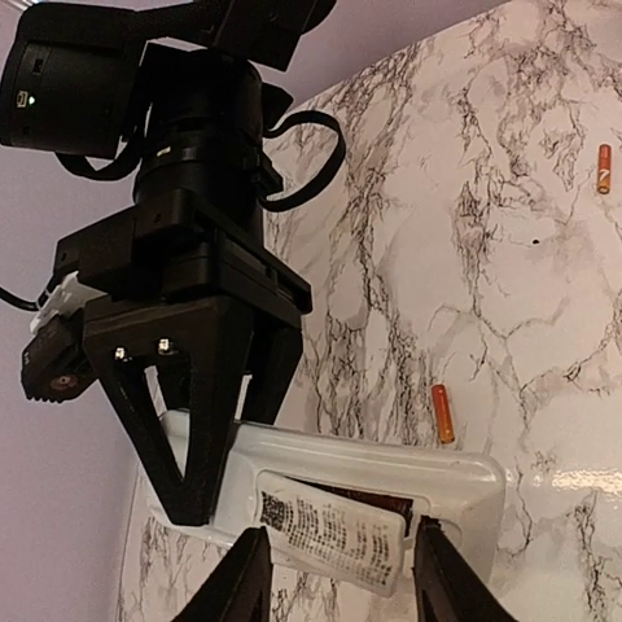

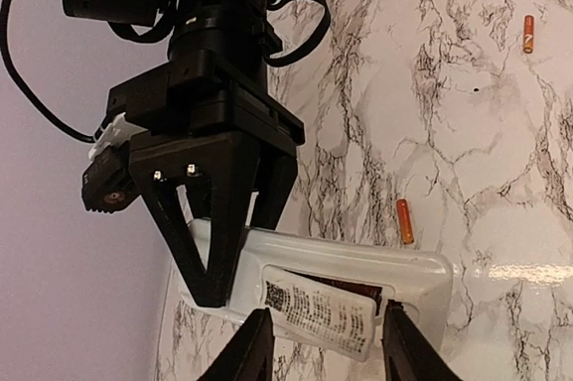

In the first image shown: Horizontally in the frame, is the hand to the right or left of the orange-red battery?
left
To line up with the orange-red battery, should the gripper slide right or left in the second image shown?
right
